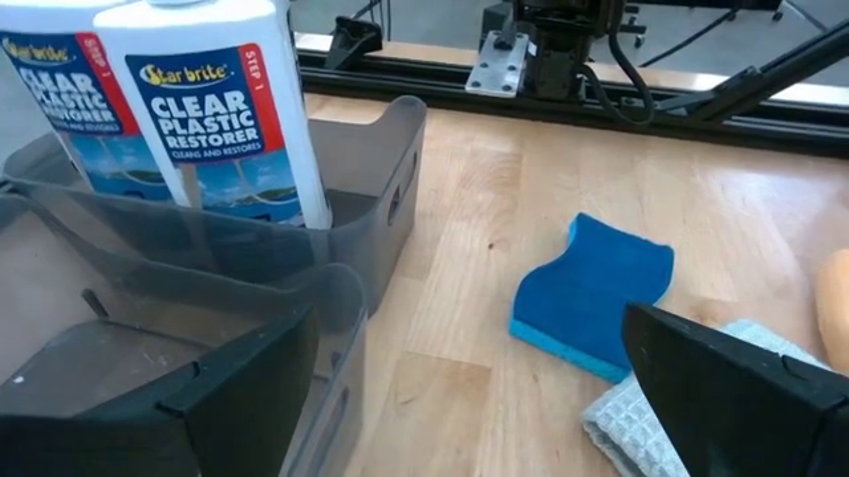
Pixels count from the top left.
Which has less clearance from the photo's bottom edge, the blue sponge or the white bottle located at x=202, y=53?
Answer: the blue sponge
If this photo is mirrored horizontally, which side of the blue sponge will the white bottle located at x=202, y=53 be on, right or left?
Answer: right
Which way does the blue sponge slide in the picture if it's pulled away from the white bottle located at x=202, y=53, right or left?
Answer: right
Would `dist(the white bottle located at x=202, y=53) < dist(the blue sponge)` evaluate to true, with dist measured from the camera?
Answer: yes
